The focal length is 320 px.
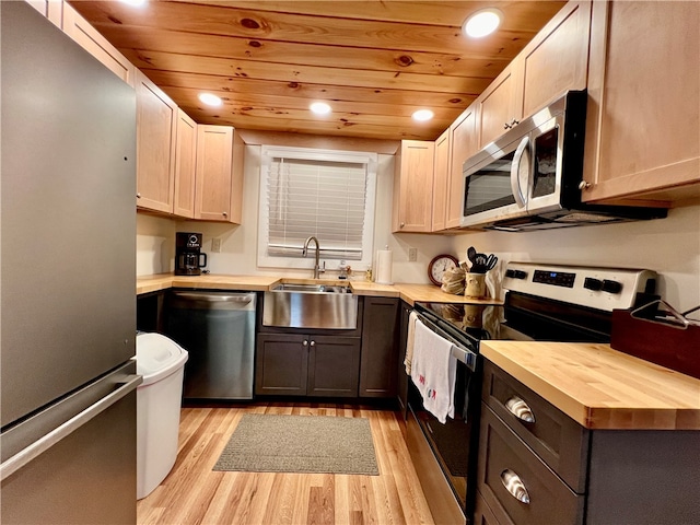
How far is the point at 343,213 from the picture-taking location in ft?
9.61

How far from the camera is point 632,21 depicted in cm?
84

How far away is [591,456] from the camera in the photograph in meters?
0.60

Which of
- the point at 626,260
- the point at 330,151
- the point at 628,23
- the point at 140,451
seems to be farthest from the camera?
the point at 330,151

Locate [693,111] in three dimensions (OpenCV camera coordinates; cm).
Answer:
(74, -33, 68)

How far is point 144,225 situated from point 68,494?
6.43ft

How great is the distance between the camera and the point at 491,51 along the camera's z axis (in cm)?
158

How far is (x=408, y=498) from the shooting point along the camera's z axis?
1531mm

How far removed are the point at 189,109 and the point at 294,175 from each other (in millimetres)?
939

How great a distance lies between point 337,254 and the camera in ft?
9.64

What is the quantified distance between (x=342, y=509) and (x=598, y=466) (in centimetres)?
124

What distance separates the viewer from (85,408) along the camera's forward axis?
0.84m

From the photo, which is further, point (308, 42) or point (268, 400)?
point (268, 400)

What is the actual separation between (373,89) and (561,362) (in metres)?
1.81

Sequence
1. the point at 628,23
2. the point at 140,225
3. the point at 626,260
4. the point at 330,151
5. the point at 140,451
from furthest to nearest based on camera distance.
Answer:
the point at 330,151
the point at 140,225
the point at 140,451
the point at 626,260
the point at 628,23

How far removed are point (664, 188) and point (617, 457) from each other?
0.62m

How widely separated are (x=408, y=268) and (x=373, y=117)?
1.34 m

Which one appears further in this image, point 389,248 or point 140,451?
point 389,248

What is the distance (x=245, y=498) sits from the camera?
1487mm

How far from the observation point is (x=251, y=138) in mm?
2797

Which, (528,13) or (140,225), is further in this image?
(140,225)

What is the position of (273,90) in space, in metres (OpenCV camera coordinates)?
(-0.49, -1.11, 2.03)

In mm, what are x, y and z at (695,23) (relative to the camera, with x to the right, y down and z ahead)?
(752, -521, 689)
